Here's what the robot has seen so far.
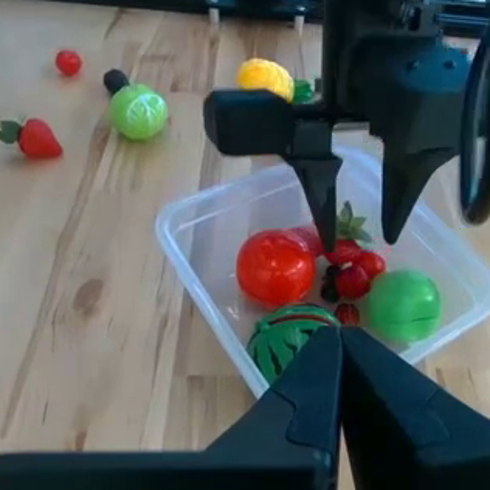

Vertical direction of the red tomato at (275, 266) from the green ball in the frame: down
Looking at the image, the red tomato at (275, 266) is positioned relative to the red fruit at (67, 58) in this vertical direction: down.
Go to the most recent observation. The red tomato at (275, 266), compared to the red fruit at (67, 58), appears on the right side in the image.
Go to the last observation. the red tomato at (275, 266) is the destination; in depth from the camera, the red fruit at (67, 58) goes closer
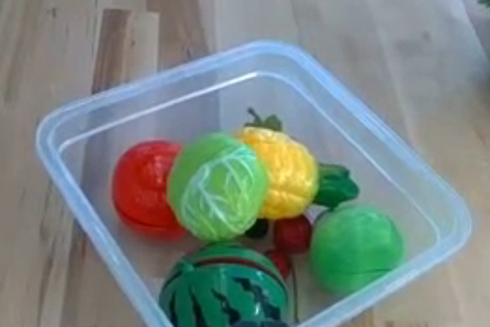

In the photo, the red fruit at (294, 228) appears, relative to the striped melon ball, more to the right.
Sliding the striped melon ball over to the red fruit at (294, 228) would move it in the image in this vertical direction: down.
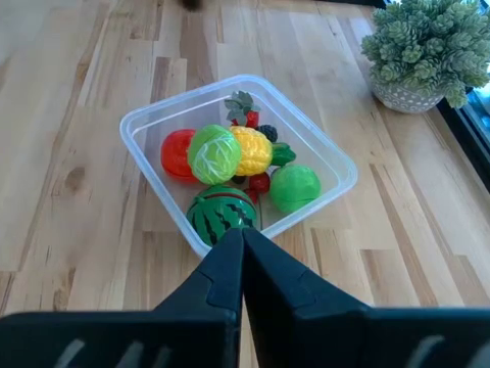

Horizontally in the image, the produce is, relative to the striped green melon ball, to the right.
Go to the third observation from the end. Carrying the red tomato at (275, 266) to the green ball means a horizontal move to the left in the frame.
